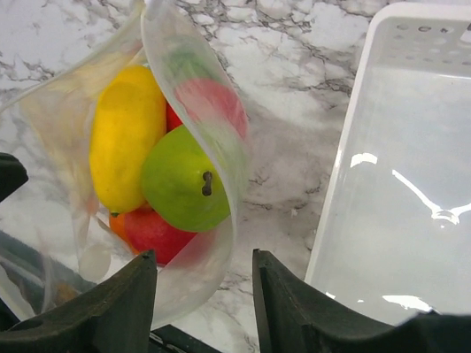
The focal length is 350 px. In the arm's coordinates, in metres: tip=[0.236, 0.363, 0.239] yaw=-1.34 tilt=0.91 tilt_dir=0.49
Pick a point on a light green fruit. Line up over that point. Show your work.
Light green fruit: at (180, 180)
Spot straight below the gripper: (284, 232)
Gap right in the image ≈ -0.030 m
Gap up in the image ≈ 0.039 m
Image right, in the arm's axes = (cos(yaw), sin(yaw)) = (cos(-1.34), sin(-1.34)) = (0.229, -0.973)
Image up, in the arm's axes = (-sin(yaw), cos(yaw)) = (0.973, 0.229)
Move = gap right × image right + gap up × image up = -0.030 × (0.229, -0.973) + 0.039 × (0.973, 0.229) = (0.031, 0.038) m
Goal = tip + move = (0.236, 0.363) + (0.031, 0.038) = (0.267, 0.401) m
Length of the move = √(0.031² + 0.038²) = 0.049 m
Already lined up (within 0.02 m)? 0.049 ≥ 0.02, so no
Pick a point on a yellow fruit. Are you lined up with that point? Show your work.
Yellow fruit: at (129, 124)
Spot straight below the gripper: (284, 232)
Gap right in the image ≈ -0.086 m
Gap up in the image ≈ 0.085 m
Image right, in the arm's axes = (cos(yaw), sin(yaw)) = (cos(-1.34), sin(-1.34)) = (0.229, -0.973)
Image up, in the arm's axes = (-sin(yaw), cos(yaw)) = (0.973, 0.229)
Move = gap right × image right + gap up × image up = -0.086 × (0.229, -0.973) + 0.085 × (0.973, 0.229) = (0.063, 0.103) m
Goal = tip + move = (0.236, 0.363) + (0.063, 0.103) = (0.299, 0.466) m
Length of the move = √(0.063² + 0.103²) = 0.121 m
Lined up (within 0.02 m)? 0.121 ≥ 0.02, so no
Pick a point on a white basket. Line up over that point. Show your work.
White basket: at (408, 239)
Spot straight below the gripper: (284, 232)
Gap right in the image ≈ 0.117 m
Gap up in the image ≈ -0.007 m
Image right, in the arm's axes = (cos(yaw), sin(yaw)) = (cos(-1.34), sin(-1.34)) = (0.229, -0.973)
Image up, in the arm's axes = (-sin(yaw), cos(yaw)) = (0.973, 0.229)
Move = gap right × image right + gap up × image up = 0.117 × (0.229, -0.973) + (-0.007) × (0.973, 0.229) = (0.020, -0.115) m
Goal = tip + move = (0.236, 0.363) + (0.020, -0.115) = (0.256, 0.248) m
Length of the move = √(0.020² + (-0.115)²) = 0.117 m
Already lined up (within 0.02 m)? 0.117 ≥ 0.02, so no
